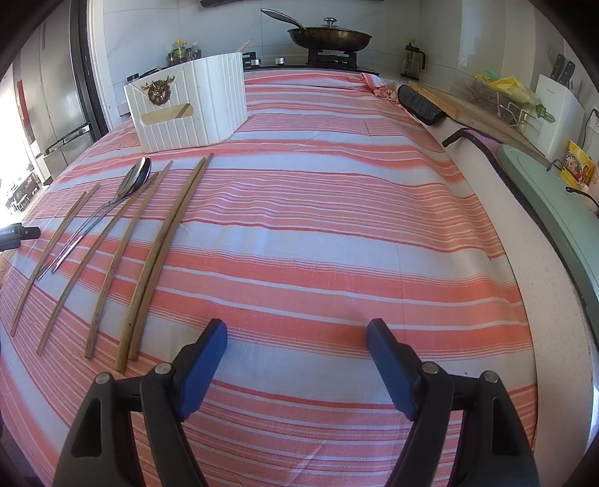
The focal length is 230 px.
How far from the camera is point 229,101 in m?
0.250

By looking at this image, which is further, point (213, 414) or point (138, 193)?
point (138, 193)

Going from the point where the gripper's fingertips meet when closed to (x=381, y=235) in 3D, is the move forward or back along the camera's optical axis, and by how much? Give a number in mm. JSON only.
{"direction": "forward", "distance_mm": 30}

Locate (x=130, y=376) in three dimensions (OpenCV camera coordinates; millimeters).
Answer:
(-96, 69, 96)

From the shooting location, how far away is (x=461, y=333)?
0.107m

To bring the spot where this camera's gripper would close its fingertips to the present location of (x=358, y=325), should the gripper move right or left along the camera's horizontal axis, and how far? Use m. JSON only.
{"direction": "right", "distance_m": 0.034}

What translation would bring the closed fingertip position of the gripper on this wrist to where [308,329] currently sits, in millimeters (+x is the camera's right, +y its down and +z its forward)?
(6, 1, -10)

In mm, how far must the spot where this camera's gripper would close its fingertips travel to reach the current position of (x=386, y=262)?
70

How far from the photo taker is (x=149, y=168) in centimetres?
21.1

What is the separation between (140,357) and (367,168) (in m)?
0.251

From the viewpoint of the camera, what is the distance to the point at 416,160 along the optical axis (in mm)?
218

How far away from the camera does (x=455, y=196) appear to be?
0.617ft

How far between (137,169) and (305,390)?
0.273m

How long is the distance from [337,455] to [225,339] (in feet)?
0.266

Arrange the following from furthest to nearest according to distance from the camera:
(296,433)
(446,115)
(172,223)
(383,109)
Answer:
(383,109), (446,115), (172,223), (296,433)

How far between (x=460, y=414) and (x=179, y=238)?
8.71 inches

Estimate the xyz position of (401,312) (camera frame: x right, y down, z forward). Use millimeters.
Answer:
(62, 31, 122)

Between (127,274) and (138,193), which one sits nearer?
(127,274)

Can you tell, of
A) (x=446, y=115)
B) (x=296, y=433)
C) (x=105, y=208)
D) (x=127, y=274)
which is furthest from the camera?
(x=446, y=115)

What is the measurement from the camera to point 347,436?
0.082m

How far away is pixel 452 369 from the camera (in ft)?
0.313

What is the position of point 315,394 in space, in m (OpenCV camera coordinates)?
(0.010, 0.065, 0.097)

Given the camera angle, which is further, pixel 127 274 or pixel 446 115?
pixel 446 115

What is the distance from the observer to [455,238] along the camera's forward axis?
0.152 metres

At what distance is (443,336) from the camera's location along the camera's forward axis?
0.109 m

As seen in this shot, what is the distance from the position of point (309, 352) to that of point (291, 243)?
7.5 centimetres

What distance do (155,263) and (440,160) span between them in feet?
1.097
